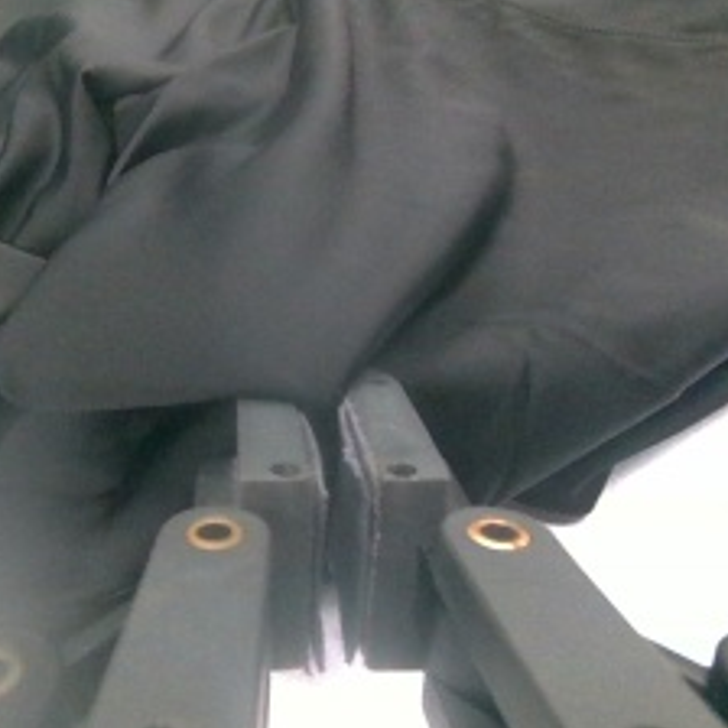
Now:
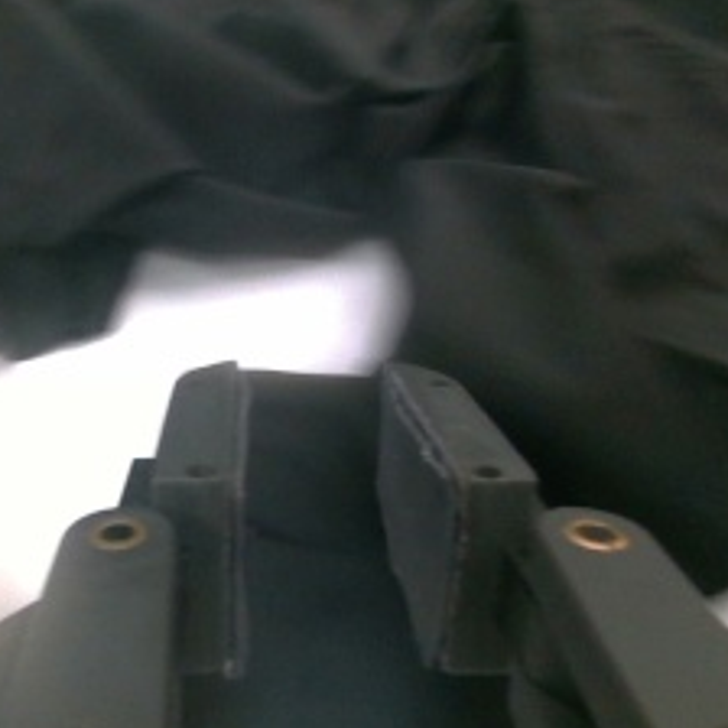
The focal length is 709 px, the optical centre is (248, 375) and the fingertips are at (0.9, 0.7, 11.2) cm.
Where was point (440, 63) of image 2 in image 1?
[211, 44]
